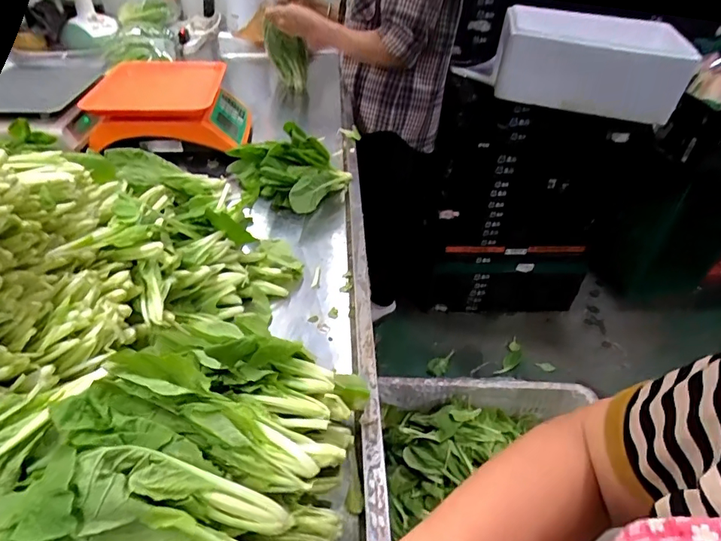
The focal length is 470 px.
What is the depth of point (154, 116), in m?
0.88
